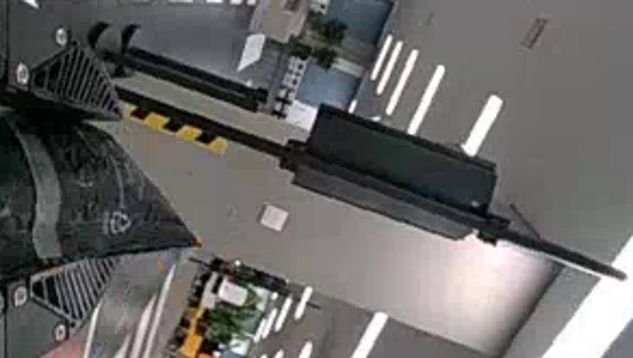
**What's the camera depth reading for point 610,220?**
Roughly 2.40m

**Roughly how far is point 495,267 from point 460,64 in the actual scene?**
Roughly 3.55m

**How far does point 198,48 lie from the point of view of this shot?**
Roughly 4.07m

